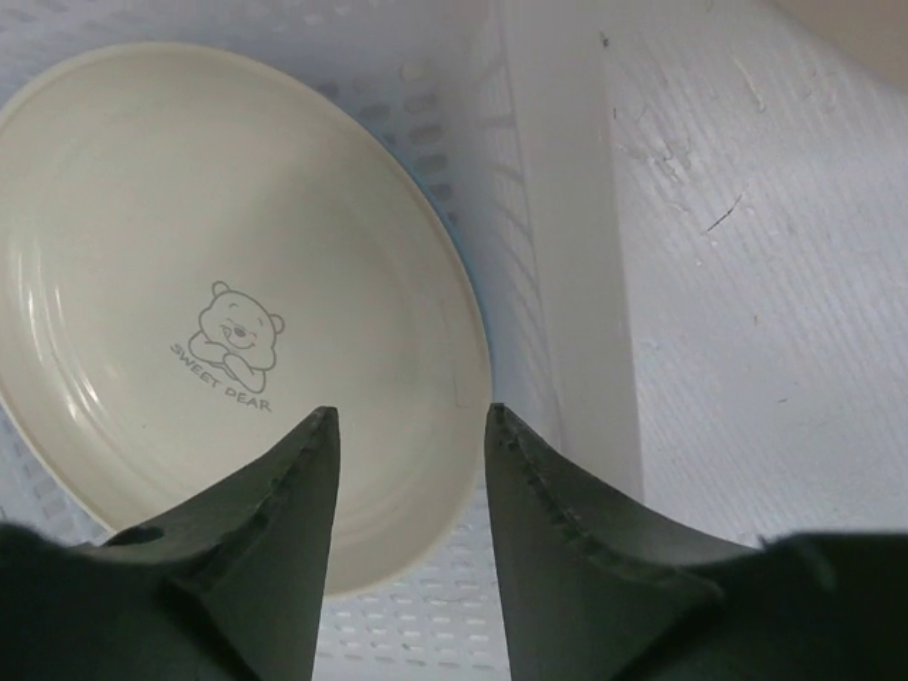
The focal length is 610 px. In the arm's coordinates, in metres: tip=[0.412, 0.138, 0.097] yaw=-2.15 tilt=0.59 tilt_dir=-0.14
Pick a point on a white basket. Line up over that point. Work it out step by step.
White basket: at (464, 77)
Going straight down, the gripper lands at: (460, 344)
Error right in the image ≈ -0.005 m
Error up in the image ≈ 0.081 m
Image right, in the arm's axes = (cos(yaw), sin(yaw)) = (cos(-2.15), sin(-2.15)) = (-0.547, -0.837)
Image up, in the arm's axes = (-sin(yaw), cos(yaw)) = (0.837, -0.547)
Move = error right * image right + error up * image up = -0.005 * (-0.547, -0.837) + 0.081 * (0.837, -0.547) = (0.071, -0.040) m
New position = tip + move = (0.412, 0.138) + (0.071, -0.040) = (0.483, 0.098) m
Length of the move = sqrt(0.071^2 + (-0.040)^2) = 0.081 m
Lined up before the move (within 0.02 m)? 0.081 >= 0.02, so no
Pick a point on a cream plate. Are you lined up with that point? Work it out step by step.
Cream plate: at (214, 280)
Going straight down, the gripper lands at: (460, 344)
Error right in the image ≈ -0.094 m
Error up in the image ≈ 0.014 m
Image right, in the arm's axes = (cos(yaw), sin(yaw)) = (cos(-2.15), sin(-2.15)) = (-0.547, -0.837)
Image up, in the arm's axes = (-sin(yaw), cos(yaw)) = (0.837, -0.547)
Move = error right * image right + error up * image up = -0.094 * (-0.547, -0.837) + 0.014 * (0.837, -0.547) = (0.063, 0.071) m
New position = tip + move = (0.412, 0.138) + (0.063, 0.071) = (0.475, 0.209) m
Length of the move = sqrt(0.063^2 + 0.071^2) = 0.095 m
Lined up (within 0.02 m)? 0.095 >= 0.02, so no
